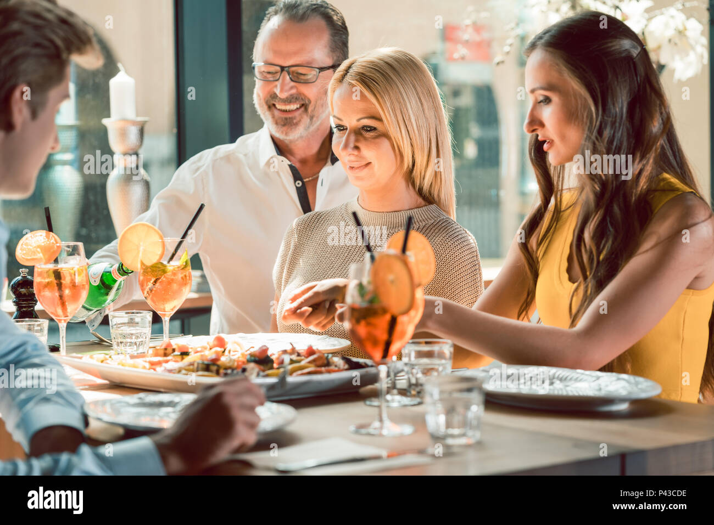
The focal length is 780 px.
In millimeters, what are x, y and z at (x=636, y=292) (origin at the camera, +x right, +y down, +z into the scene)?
(569, 60, 1587)

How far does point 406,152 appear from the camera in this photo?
230 centimetres

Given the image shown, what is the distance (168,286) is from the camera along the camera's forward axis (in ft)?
5.88

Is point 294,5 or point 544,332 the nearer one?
point 544,332

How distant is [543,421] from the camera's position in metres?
1.12

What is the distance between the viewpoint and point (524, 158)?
507 cm

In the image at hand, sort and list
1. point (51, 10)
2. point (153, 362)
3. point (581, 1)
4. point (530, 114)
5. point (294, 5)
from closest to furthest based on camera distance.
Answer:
point (51, 10)
point (153, 362)
point (530, 114)
point (294, 5)
point (581, 1)

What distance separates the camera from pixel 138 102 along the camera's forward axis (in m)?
4.16

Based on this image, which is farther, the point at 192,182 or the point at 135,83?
the point at 135,83

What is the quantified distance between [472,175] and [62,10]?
3.89m

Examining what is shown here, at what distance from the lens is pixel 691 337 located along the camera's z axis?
5.76ft

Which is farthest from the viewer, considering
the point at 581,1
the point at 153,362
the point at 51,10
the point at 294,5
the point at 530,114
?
the point at 581,1

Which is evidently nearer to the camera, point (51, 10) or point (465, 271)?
point (51, 10)

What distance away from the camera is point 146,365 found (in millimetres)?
1437

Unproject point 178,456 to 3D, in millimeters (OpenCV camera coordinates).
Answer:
(-208, 227, 910)

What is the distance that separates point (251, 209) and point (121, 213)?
0.76 metres

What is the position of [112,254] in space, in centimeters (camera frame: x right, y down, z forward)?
(-81, -3, 258)

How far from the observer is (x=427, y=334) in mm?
2146

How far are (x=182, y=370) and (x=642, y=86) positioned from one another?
1235mm

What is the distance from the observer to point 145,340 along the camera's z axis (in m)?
1.76

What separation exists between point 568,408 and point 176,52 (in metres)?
3.54

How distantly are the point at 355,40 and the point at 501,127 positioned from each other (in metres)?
1.14

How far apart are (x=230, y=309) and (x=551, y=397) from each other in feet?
6.58
